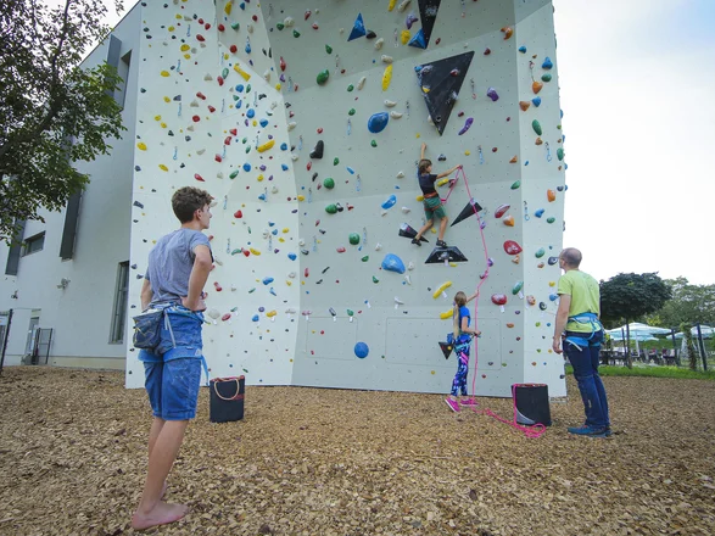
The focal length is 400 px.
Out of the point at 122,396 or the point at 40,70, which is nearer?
the point at 122,396

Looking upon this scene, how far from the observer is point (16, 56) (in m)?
7.51

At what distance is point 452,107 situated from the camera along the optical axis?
17.6 feet

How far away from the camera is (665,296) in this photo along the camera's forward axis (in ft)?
48.1

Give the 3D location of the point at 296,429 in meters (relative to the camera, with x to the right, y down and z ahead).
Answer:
(-0.49, 1.30, 3.24)

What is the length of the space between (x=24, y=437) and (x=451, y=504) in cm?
316

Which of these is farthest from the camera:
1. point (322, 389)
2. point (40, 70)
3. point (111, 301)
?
point (111, 301)

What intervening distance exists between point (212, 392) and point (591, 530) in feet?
9.73

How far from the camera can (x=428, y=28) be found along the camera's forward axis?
17.9 feet

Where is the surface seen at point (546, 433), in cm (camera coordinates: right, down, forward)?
(152, 133, 318)

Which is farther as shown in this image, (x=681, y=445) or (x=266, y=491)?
(x=681, y=445)

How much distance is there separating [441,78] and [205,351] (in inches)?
198

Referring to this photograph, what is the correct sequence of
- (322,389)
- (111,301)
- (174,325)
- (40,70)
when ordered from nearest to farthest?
(174,325) → (322,389) → (40,70) → (111,301)

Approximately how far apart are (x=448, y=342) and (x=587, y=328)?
213cm

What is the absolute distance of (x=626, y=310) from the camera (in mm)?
14134

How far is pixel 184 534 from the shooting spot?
1.62 metres

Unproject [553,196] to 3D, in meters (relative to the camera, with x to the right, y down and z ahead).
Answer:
(2.41, -0.87, 4.85)

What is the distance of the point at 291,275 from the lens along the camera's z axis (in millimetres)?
5954

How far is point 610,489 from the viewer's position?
1983 millimetres

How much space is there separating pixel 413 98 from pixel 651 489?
5.03 metres

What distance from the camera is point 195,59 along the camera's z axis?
6.31m

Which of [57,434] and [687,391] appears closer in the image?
[57,434]

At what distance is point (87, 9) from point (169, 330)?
32.3ft
